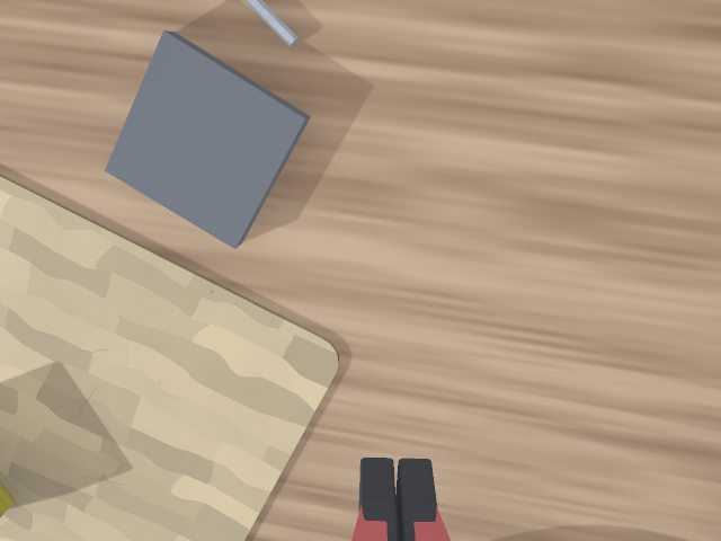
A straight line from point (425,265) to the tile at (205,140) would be 8.1 centimeters long.
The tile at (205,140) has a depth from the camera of 18.3 centimeters.
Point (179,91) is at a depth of 17.9 centimeters.
